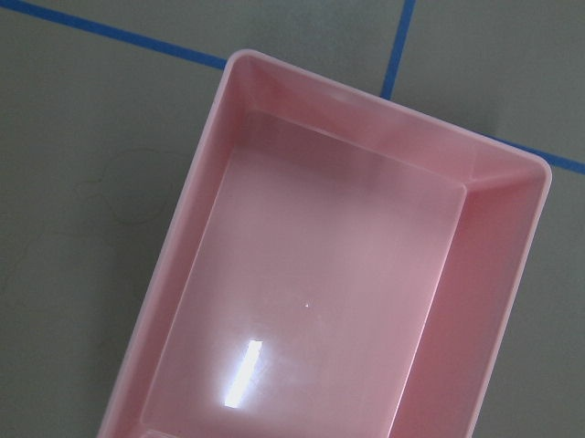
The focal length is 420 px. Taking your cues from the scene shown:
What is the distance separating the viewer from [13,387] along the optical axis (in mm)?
371

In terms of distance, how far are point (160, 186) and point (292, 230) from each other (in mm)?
126

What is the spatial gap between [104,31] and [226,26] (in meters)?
0.109

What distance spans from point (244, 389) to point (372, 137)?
25.4 centimetres

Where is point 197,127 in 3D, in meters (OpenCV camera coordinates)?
(-0.088, -0.083, 0.387)

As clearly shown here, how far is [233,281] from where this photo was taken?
385 millimetres

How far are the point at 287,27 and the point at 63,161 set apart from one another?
23.8 centimetres

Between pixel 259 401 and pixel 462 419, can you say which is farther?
pixel 259 401

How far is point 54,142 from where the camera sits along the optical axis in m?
0.377

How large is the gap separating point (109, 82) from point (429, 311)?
0.363m

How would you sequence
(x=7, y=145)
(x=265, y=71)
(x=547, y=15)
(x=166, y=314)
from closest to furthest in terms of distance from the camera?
(x=265, y=71) < (x=166, y=314) < (x=7, y=145) < (x=547, y=15)

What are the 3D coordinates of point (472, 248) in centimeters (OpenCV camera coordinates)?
(15.6, 2.7, 36.9)

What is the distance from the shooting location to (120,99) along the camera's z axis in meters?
0.382

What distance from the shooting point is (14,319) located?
372 mm

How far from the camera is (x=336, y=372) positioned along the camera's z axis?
39.1cm

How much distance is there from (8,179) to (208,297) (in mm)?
206

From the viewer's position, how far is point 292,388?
0.388 metres

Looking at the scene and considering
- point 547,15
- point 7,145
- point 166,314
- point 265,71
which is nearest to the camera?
point 265,71

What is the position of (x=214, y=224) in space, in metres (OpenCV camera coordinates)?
(-0.072, 0.007, 0.385)

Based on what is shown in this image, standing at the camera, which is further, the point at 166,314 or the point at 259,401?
the point at 259,401

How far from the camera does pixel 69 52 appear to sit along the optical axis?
37.9 centimetres

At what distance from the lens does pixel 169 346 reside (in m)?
0.380

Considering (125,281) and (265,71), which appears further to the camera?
(125,281)
